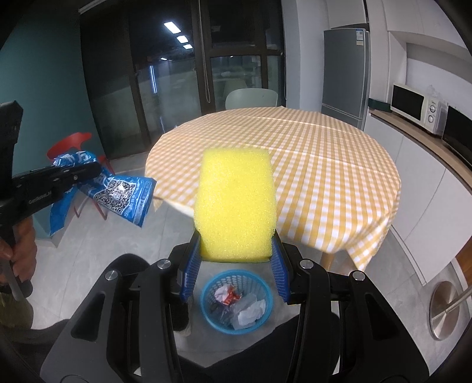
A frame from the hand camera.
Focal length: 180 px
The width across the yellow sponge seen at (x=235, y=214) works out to 5.7 centimeters.
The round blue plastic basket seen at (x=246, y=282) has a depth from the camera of 72.8 centimeters.
